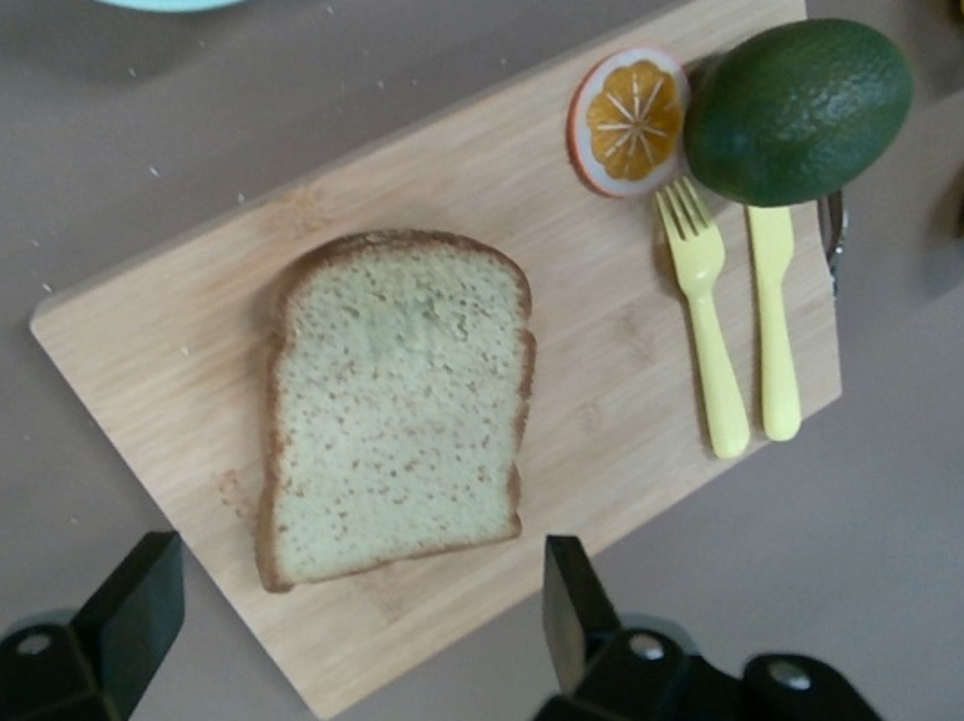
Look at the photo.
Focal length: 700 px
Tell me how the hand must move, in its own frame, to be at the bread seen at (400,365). right 0.6 centimeters, up 2.4 centimeters and forward 10.9 centimeters
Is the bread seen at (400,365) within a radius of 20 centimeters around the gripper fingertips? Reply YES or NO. YES
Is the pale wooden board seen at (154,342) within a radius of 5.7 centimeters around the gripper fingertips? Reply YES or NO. NO
